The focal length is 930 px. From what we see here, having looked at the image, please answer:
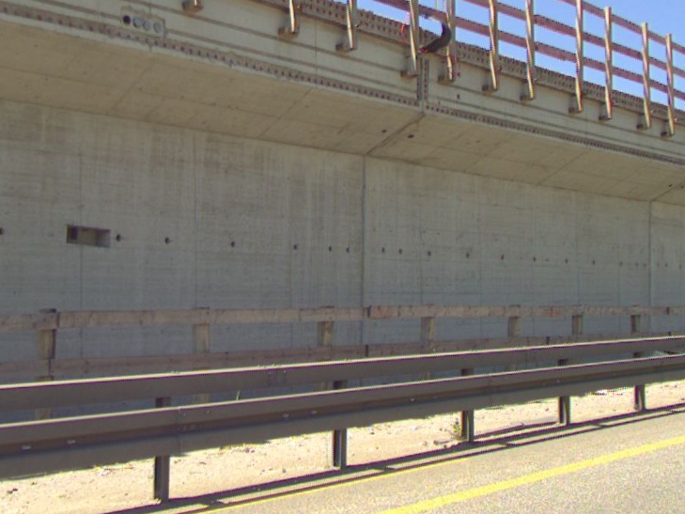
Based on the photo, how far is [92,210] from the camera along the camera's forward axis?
10377mm

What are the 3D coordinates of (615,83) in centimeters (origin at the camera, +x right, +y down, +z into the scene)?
(474, -297, 1791)

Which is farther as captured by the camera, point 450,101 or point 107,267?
point 450,101

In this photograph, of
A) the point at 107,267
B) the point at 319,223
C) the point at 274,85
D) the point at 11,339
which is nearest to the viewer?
the point at 11,339

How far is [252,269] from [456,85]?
433cm

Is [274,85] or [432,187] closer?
[274,85]

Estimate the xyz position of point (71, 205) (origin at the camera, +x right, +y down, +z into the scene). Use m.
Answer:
(-3.04, -0.56, 10.17)

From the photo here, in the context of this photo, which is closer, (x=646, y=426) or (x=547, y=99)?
(x=646, y=426)

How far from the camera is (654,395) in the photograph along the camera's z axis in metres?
14.3

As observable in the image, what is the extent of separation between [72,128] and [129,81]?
82 centimetres

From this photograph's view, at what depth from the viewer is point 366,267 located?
46.7 ft

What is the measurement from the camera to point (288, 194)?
12956 millimetres

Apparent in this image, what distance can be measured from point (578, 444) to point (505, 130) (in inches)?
282

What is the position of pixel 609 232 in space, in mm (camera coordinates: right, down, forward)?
(5284, -464, 20313)

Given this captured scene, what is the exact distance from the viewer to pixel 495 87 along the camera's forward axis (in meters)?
15.1

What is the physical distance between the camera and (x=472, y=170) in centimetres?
1651

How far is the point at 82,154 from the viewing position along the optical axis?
33.8ft

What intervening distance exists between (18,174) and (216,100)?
2702mm

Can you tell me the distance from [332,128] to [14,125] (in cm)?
492

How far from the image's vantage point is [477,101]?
48.5ft

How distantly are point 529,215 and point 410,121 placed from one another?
4.78m

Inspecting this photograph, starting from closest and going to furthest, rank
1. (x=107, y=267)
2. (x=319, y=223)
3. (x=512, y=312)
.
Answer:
(x=107, y=267)
(x=319, y=223)
(x=512, y=312)

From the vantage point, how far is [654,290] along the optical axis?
71.5ft
